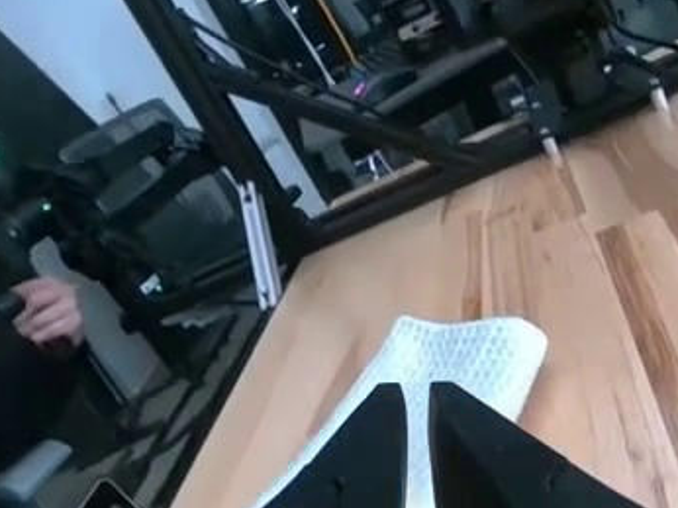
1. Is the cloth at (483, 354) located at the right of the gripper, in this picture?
Yes.
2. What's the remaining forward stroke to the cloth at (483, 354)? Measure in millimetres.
231 mm.
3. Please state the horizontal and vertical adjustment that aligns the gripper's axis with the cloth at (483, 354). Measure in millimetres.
Right: 60 mm, down: 101 mm.
